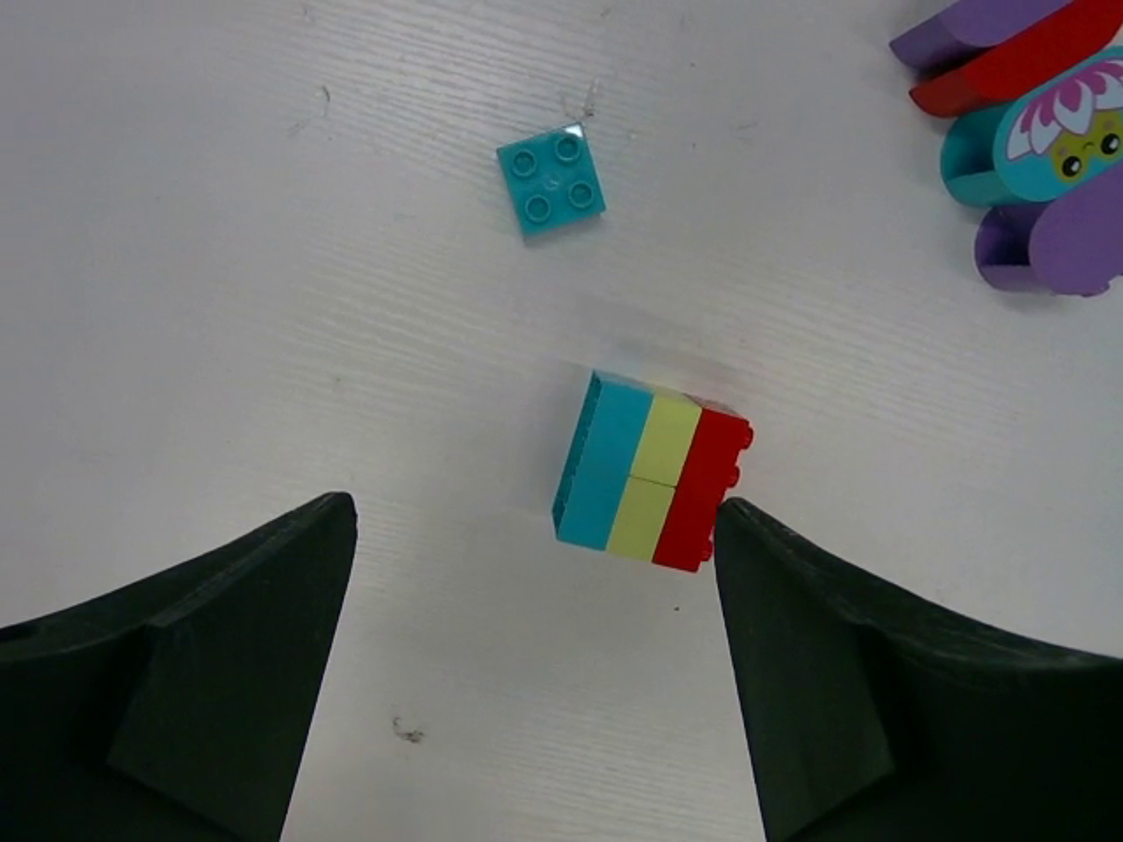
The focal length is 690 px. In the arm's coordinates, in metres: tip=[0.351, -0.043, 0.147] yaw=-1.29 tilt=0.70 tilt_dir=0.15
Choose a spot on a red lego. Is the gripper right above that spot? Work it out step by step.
Red lego: pixel (723, 434)
Spot straight below the gripper: (506, 410)
Gap right in the image ≈ 0.079 m
Gap up in the image ≈ -0.004 m
Image right, in the arm's axes = (cos(yaw), sin(yaw)) = (cos(-1.29), sin(-1.29)) = (0.277, -0.961)
Image up, in the arm's axes = (-sin(yaw), cos(yaw)) = (0.961, 0.277)
Move = gap right · image right + gap up · image up = 0.079 · (0.277, -0.961) + (-0.004) · (0.961, 0.277) = (0.018, -0.077) m
Goal = tip + move = (0.351, -0.043) + (0.018, -0.077) = (0.369, -0.120) m
Distance to move = √(0.018² + (-0.077)²) = 0.079 m
Lined up (within 0.02 m)? 0.079 ≥ 0.02, so no
